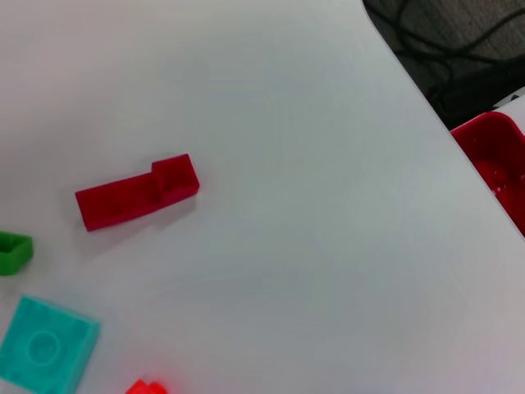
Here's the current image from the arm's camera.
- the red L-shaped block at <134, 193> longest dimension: 4.9 cm
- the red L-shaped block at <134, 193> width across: 1.7 cm
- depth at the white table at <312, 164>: 21.3 cm
